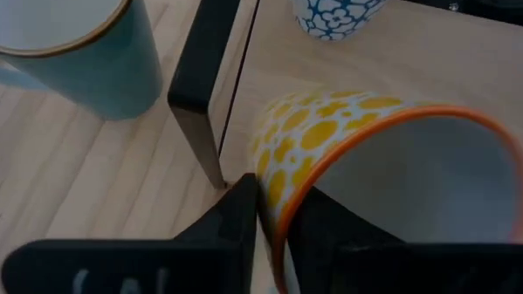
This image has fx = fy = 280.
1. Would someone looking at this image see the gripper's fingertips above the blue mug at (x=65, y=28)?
no
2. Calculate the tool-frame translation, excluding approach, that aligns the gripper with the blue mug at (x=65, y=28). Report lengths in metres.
left by 0.107, then up by 0.060
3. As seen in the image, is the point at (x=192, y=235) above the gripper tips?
no
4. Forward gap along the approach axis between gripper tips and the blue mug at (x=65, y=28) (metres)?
0.063
